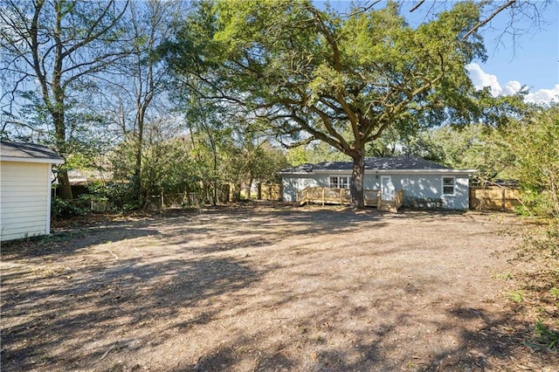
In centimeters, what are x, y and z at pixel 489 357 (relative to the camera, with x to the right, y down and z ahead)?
(182, 149, 246)

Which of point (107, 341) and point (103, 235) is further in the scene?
point (103, 235)

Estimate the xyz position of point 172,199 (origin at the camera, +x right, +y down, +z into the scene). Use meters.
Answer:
(-6.02, 0.76, 15.91)

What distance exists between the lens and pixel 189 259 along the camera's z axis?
5824 millimetres

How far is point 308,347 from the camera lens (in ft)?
8.86

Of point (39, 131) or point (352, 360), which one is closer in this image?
point (352, 360)

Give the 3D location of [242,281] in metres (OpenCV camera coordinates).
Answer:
(-0.59, 1.53, 4.52)

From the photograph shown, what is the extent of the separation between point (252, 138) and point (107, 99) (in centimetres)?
744

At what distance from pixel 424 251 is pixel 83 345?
20.2 feet

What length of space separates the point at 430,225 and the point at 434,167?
8.35 metres

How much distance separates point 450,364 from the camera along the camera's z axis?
2.37m

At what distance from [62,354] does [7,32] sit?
1289 cm

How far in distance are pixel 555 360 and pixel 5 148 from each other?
10.7 metres

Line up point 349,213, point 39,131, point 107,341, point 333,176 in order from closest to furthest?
1. point 107,341
2. point 39,131
3. point 349,213
4. point 333,176

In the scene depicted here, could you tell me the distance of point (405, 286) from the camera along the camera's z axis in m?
4.11

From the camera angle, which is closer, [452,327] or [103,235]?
[452,327]

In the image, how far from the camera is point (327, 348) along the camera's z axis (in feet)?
8.73

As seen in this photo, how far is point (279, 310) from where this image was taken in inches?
137

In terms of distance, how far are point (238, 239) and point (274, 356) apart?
5.38 m

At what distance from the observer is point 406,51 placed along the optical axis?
10.6m

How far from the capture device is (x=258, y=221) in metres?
11.6

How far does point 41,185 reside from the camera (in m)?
7.76

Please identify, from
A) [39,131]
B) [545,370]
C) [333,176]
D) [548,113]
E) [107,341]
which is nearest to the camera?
[545,370]
